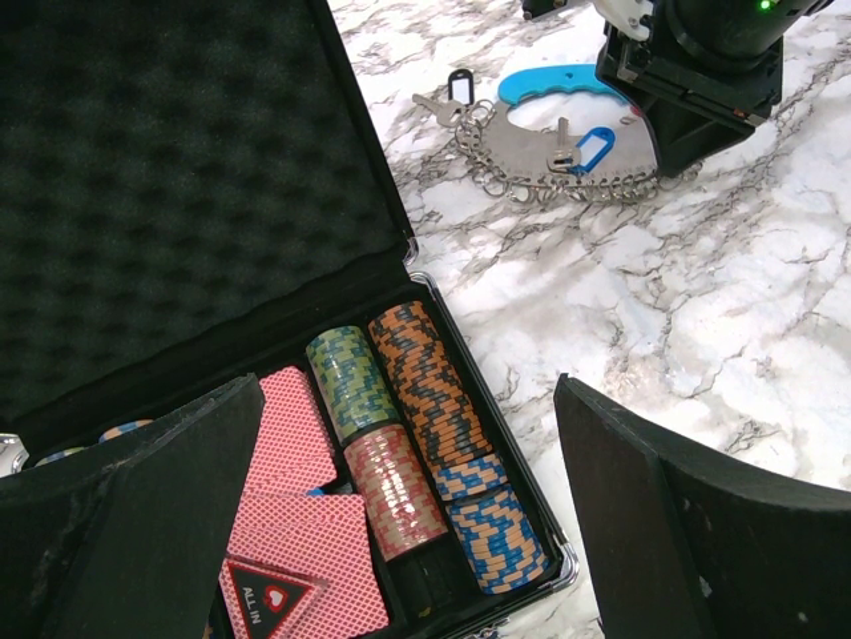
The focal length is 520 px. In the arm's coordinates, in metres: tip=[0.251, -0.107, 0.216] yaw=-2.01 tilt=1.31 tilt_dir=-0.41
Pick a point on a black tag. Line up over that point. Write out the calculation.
Black tag: at (267, 598)
Going straight down, the gripper lands at: (453, 474)
Error right in the picture ≈ -0.109 m
Error up in the picture ≈ -0.064 m
Picture right, in the arm's axes = (cos(yaw), sin(yaw)) = (cos(-2.01), sin(-2.01)) = (-0.425, -0.905)
Picture up, in the arm's axes = (-sin(yaw), cos(yaw)) = (0.905, -0.425)
Move = error right * picture right + error up * picture up = -0.109 * (-0.425, -0.905) + (-0.064) * (0.905, -0.425) = (-0.012, 0.126) m
Goal = tip + move = (0.251, -0.107) + (-0.012, 0.126) = (0.239, 0.019) m
Length of the move = sqrt((-0.012)^2 + 0.126^2) = 0.127 m
Lined up before moving (within 0.02 m)? 0.127 >= 0.02, so no
